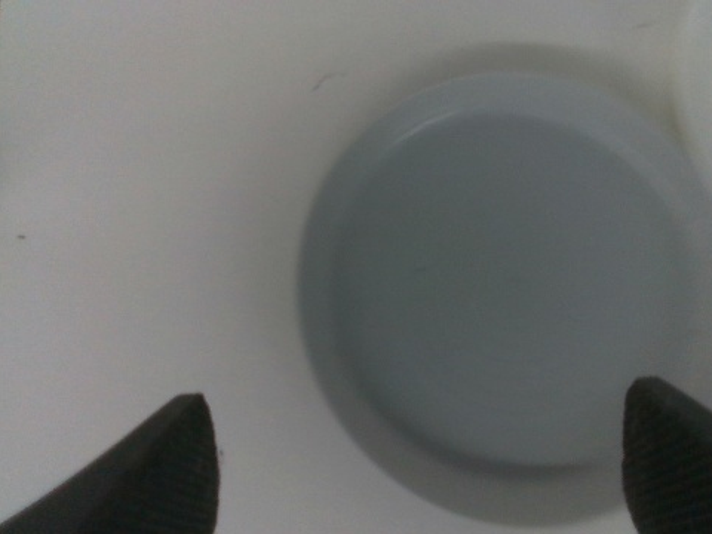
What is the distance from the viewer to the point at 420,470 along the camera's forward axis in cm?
27.4

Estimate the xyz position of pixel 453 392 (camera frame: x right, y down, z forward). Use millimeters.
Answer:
(41, 53, 281)

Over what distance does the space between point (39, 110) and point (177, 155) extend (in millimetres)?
62

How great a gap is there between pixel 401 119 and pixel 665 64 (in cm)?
12.9

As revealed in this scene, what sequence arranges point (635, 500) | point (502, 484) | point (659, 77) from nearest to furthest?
point (635, 500) < point (502, 484) < point (659, 77)

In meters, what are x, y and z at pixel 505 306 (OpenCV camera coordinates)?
(0.065, 0.017, 0.287)

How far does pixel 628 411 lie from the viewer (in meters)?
0.114

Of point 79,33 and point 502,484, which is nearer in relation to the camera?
point 502,484

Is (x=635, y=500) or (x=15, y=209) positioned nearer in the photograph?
(x=635, y=500)

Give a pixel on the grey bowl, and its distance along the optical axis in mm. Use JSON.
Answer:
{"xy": [521, 289], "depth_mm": 289}

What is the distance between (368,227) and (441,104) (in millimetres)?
63

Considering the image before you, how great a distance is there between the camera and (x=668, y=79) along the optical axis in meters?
0.305

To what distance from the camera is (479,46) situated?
11.95 inches

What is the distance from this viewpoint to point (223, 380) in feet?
0.930

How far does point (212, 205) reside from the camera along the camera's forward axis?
0.294m

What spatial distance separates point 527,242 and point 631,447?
0.186 meters

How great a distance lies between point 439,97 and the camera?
293 millimetres

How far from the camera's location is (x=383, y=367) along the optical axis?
0.919 feet
